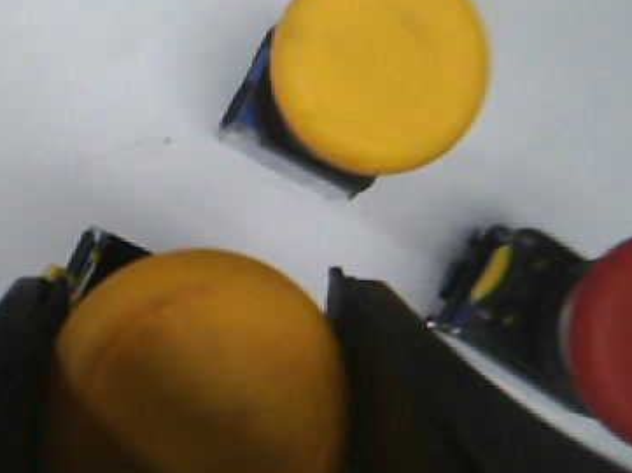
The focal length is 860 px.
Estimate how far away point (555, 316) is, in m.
0.16
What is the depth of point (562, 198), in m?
0.23
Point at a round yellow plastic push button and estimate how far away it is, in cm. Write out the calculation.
Position in the image: (379, 63)
Edges: (270, 64), (487, 64)
Size in the image = 487 - 270 = 217 px
Real size: about 3.8 cm
Distance from the camera = focal length * real size / size in the image = 860 * 3.8 / 217 = 15.1 cm
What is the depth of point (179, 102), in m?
0.22
